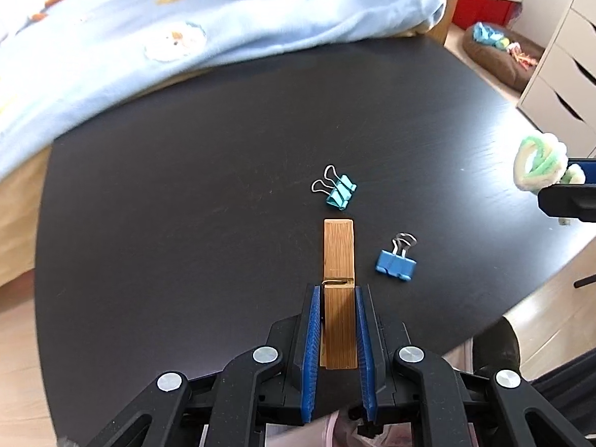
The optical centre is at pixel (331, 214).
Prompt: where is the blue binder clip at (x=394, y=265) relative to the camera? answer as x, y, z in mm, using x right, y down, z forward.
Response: (41, 33, 220)

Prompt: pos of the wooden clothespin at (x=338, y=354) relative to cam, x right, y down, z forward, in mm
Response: (0, 51, 109)

